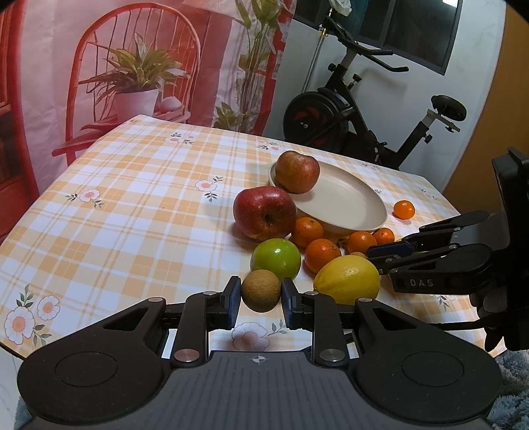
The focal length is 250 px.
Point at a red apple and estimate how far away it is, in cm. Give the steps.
Pixel: (263, 211)
Opposite edges: (234, 218), (296, 207)
Size in pixels = sqrt((296 - 234)^2 + (218 - 207)^2) = 63 px
Real size: about 6.7 cm
Depth = focal length * real size / size in pixels = 250 * 6.7 / 63 = 26.6 cm
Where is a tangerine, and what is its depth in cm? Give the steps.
Pixel: (320, 251)
Opposite edges: (305, 263), (333, 243)
Size in pixels = sqrt((333 - 305)^2 + (263 - 243)^2) = 34 px
Real size: about 3.6 cm
Depth = focal length * real size / size in pixels = 250 * 3.6 / 34 = 26.5 cm
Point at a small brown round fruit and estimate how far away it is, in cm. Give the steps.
Pixel: (261, 285)
Opposite edges: (261, 269), (261, 312)
Size in pixels = 312 - 269 = 43 px
Real size: about 2.6 cm
Depth = focal length * real size / size in pixels = 250 * 2.6 / 43 = 15.1 cm
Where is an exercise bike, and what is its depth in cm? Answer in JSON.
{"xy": [316, 120], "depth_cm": 140.1}
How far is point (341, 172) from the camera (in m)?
0.437
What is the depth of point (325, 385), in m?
0.048
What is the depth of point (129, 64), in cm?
45.6
